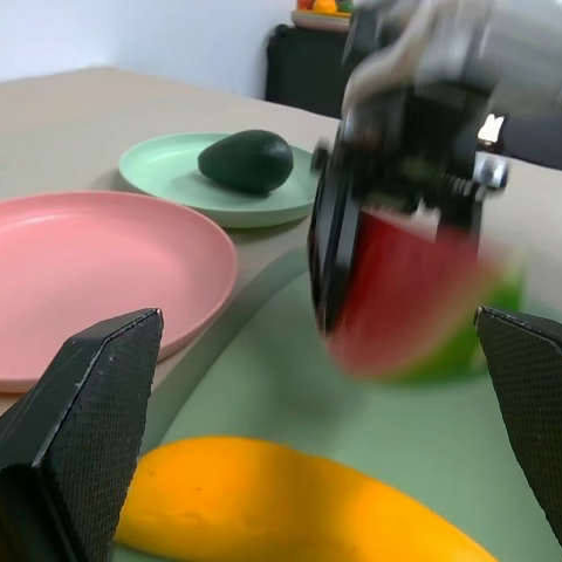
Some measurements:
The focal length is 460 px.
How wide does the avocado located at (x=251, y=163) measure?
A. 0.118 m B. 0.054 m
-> B. 0.054 m
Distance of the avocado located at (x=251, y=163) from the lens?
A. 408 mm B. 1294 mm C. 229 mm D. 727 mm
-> A. 408 mm
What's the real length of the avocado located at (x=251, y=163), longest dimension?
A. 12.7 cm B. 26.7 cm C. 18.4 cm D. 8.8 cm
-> D. 8.8 cm
